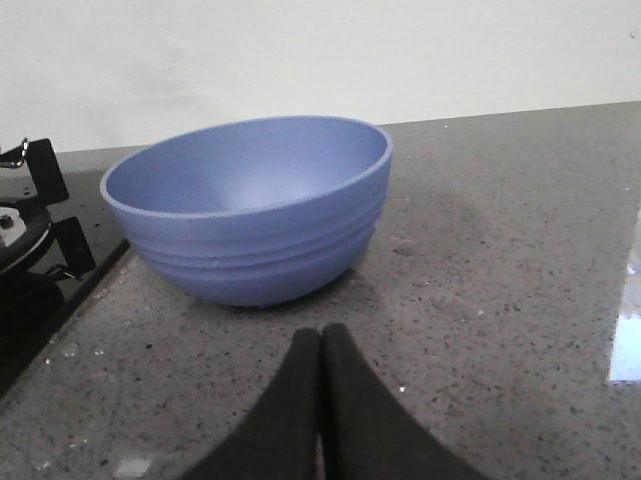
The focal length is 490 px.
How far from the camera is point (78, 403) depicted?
0.699 ft

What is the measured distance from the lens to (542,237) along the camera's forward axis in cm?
29.5

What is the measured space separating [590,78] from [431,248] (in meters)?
0.357

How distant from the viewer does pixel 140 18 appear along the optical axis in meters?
0.522

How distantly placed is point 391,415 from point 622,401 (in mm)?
151

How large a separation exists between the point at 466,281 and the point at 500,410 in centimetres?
8.7

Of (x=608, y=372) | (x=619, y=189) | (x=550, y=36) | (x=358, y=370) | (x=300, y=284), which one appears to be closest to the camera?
(x=358, y=370)

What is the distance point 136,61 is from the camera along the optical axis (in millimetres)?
542

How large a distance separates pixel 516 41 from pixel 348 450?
1.750ft

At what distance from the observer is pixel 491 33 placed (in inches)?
20.00

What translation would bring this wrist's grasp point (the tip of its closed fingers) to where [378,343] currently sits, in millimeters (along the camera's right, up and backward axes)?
(24, -21, -108)

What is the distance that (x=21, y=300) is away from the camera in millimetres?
288

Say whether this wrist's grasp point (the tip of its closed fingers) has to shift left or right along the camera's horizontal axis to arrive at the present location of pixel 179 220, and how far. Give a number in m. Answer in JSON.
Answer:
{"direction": "left", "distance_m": 0.059}

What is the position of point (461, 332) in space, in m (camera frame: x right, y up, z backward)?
(0.063, -0.047, -0.226)

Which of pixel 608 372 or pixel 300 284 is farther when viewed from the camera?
pixel 300 284

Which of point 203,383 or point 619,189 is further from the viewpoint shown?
point 619,189

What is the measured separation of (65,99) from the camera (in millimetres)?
566

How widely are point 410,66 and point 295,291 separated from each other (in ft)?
1.211

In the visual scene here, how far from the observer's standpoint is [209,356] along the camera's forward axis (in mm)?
231

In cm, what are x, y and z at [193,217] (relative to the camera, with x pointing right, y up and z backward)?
(-5.2, 0.5, -19.5)

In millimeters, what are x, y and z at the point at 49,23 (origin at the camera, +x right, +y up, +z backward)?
(-294, 221, -528)

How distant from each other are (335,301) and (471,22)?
37.9 cm

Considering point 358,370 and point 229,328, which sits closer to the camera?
point 358,370

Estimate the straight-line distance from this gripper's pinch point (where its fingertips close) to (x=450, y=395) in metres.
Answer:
0.097

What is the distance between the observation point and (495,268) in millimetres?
270

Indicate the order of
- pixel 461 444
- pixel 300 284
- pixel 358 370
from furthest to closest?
1. pixel 300 284
2. pixel 461 444
3. pixel 358 370

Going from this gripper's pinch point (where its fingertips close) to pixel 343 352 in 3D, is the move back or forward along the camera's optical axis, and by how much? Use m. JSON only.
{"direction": "back", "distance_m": 0.020}
